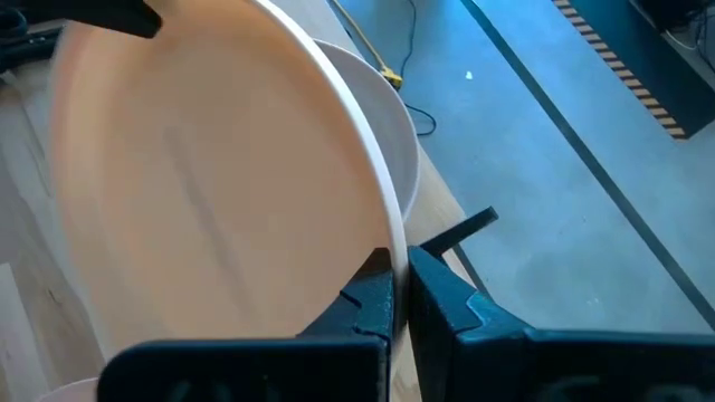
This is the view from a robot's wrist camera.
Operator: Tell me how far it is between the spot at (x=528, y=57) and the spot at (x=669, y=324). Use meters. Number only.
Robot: 1.33
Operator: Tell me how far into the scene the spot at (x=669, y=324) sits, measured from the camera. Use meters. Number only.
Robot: 1.43
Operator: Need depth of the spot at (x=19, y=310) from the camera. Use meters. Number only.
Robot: 0.33
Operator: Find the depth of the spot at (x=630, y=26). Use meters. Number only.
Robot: 2.05
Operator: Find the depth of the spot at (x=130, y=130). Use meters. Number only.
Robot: 0.15
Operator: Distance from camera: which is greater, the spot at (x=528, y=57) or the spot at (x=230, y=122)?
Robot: spot at (x=528, y=57)
